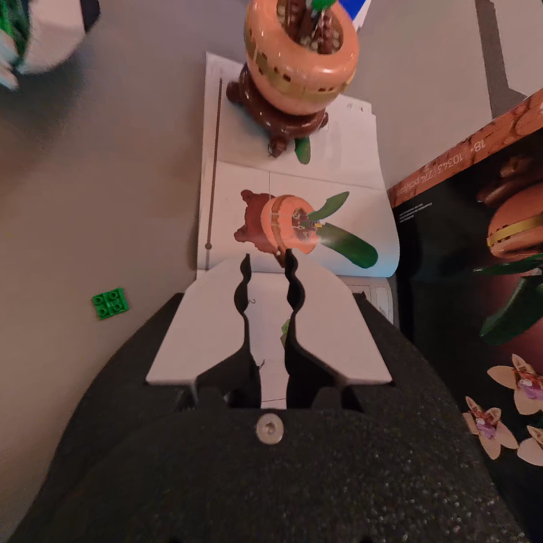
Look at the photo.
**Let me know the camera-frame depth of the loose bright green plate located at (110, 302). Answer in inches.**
approximately 6.0 in

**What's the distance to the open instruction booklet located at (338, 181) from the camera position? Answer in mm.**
approximately 222 mm

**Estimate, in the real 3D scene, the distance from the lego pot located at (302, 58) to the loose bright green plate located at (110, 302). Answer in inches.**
approximately 7.8 in

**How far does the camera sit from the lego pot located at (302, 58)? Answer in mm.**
approximately 142 mm

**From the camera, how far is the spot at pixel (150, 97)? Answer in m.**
approximately 0.184 m

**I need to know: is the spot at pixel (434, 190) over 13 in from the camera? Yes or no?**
no

